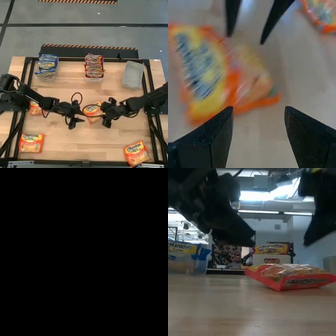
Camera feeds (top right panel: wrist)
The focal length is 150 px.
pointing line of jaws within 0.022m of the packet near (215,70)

No.

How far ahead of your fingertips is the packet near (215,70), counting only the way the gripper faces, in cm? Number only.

7.9

